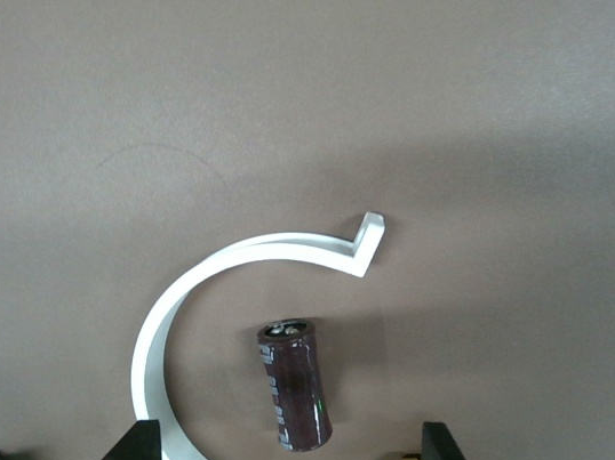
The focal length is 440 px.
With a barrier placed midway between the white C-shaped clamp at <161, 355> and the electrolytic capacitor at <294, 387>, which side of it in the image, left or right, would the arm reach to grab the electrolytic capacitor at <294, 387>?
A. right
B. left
A
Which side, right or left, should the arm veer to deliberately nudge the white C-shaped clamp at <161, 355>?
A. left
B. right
A
